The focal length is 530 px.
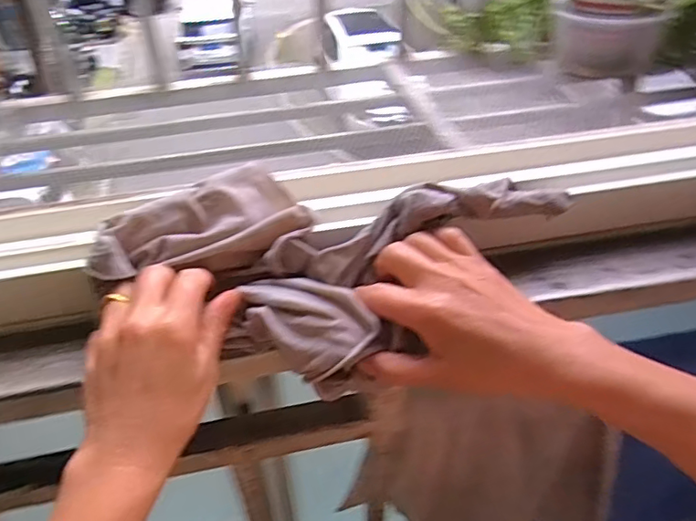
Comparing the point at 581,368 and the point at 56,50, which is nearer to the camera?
the point at 581,368

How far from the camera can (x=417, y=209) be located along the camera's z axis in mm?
342

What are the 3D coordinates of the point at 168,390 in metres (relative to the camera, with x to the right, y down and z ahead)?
(-0.095, 0.069, 0.275)

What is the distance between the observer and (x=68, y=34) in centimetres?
66.3

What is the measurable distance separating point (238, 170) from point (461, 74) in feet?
1.860

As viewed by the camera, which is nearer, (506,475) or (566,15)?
(506,475)

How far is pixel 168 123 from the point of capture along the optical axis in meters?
0.679

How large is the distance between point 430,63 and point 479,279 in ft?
2.016

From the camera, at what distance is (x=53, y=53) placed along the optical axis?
664 millimetres

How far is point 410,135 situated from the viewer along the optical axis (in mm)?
632

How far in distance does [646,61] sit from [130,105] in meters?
0.712

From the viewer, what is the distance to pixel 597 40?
0.783 meters

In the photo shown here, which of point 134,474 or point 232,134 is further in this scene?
point 232,134

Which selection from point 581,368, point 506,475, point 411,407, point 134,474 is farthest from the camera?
point 506,475

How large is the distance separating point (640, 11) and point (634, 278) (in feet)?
1.449

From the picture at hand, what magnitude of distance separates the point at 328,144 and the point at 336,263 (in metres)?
0.343

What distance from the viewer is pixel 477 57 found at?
799mm

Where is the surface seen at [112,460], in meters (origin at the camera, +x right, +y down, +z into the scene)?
(-0.118, 0.101, 0.259)

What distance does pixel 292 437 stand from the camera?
43.5 cm

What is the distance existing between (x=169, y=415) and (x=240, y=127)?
0.492 meters

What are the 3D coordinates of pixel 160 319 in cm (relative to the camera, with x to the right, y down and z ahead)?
(-10.4, 3.3, 28.5)

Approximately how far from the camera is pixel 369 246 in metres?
0.352

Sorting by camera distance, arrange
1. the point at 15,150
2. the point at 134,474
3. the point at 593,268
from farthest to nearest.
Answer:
the point at 15,150, the point at 593,268, the point at 134,474
